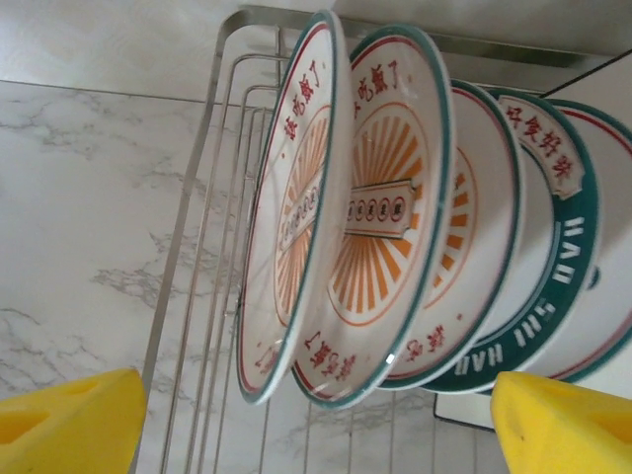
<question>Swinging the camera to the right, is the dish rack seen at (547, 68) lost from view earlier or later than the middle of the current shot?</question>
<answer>Later.</answer>
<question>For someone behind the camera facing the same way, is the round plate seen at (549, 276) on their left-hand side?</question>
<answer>No.</answer>
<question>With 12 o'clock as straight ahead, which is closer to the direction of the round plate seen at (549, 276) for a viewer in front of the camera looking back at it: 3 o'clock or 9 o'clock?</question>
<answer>9 o'clock.</answer>
